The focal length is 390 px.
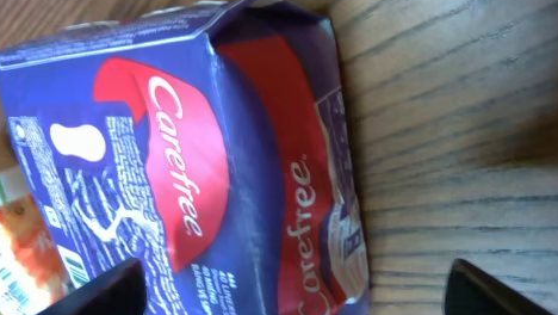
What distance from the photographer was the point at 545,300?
116 mm

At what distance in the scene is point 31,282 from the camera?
21.7 centimetres

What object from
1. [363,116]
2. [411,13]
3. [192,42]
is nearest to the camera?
[192,42]

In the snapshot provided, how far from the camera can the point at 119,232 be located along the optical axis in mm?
120

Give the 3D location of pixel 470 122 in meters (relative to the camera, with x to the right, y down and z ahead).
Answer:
(0.055, -0.010, 0.108)

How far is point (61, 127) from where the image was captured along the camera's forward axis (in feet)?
0.392

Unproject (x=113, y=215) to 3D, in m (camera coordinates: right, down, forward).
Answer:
(-0.049, 0.017, 0.118)

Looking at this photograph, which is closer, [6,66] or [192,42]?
[192,42]

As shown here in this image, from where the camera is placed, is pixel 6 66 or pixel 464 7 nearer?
pixel 464 7

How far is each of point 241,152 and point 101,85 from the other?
4.4 centimetres

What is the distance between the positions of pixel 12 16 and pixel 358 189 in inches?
8.60

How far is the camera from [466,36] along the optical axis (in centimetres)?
10.0

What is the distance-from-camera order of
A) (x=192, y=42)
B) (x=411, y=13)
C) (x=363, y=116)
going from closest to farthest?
(x=192, y=42) → (x=411, y=13) → (x=363, y=116)

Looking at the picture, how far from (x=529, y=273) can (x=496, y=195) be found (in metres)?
0.027

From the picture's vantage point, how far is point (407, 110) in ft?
0.382

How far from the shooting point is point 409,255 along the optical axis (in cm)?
13.6

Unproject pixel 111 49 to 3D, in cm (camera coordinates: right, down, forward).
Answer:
(-4.2, -2.7, 9.7)

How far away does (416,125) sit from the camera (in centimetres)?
11.7

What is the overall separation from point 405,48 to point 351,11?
0.066 feet

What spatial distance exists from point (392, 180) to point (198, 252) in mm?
66

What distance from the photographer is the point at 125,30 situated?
0.099m

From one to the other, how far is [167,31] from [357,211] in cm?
8.2

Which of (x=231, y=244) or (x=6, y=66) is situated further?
(x=6, y=66)
